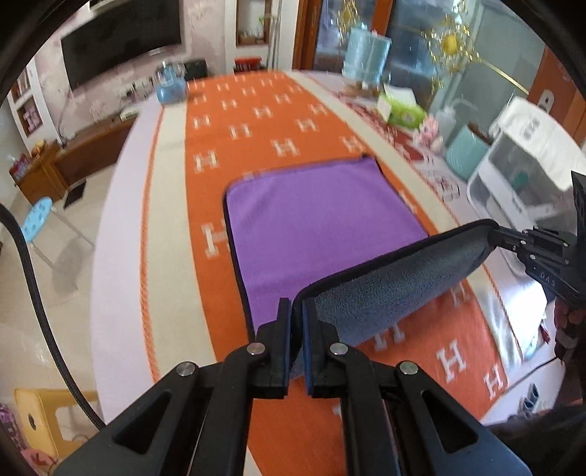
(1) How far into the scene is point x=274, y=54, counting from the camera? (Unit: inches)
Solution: 53.8in
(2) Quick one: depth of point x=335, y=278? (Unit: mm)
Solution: 131mm
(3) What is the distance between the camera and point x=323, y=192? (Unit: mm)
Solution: 336mm
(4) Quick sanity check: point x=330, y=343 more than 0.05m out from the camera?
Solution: yes
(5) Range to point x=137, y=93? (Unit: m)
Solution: 1.275m
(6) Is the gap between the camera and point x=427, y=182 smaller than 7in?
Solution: no
